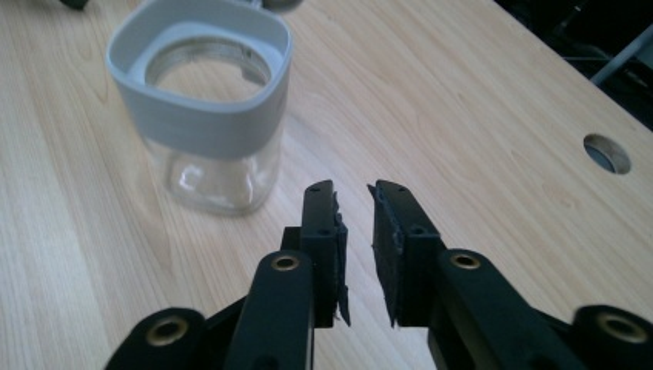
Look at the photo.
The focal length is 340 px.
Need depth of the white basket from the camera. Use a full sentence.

I can't see the white basket here.

